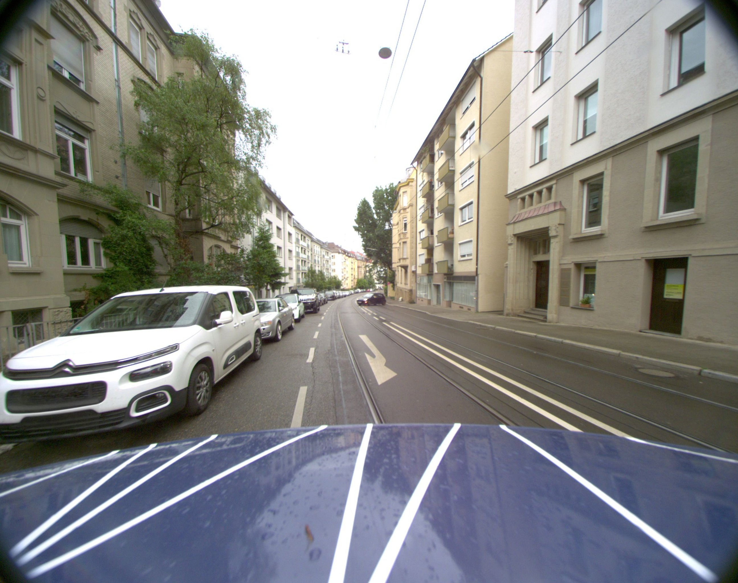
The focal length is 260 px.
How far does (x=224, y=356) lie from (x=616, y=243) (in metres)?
11.9

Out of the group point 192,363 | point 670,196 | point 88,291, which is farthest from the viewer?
point 88,291

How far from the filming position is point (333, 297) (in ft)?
154

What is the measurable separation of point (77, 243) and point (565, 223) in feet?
67.3

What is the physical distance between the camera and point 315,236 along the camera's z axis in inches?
2965

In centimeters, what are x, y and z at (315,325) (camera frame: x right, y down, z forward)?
(-276, 156, 1289)

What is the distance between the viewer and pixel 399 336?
950 cm

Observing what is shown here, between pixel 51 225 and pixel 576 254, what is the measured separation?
1743 cm

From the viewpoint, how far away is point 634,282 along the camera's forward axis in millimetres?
8123

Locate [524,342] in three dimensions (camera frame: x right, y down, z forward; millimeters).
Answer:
(4925, 1538, 8299)

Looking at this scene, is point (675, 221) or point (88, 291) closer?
point (675, 221)

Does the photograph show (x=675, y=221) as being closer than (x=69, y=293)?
Yes

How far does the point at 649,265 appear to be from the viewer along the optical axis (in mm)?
7827

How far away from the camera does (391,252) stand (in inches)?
2043

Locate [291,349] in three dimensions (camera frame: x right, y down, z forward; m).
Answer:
(-2.35, 1.64, 7.73)

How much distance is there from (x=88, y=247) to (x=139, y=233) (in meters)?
1.94

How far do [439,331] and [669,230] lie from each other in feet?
24.0

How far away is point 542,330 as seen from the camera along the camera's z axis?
32.3ft

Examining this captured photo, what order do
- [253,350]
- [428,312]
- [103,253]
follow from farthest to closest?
[428,312], [103,253], [253,350]

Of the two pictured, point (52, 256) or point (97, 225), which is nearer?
point (52, 256)

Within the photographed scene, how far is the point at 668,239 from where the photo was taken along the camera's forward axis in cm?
735

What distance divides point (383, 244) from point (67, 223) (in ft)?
142

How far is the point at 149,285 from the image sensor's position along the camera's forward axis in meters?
12.7
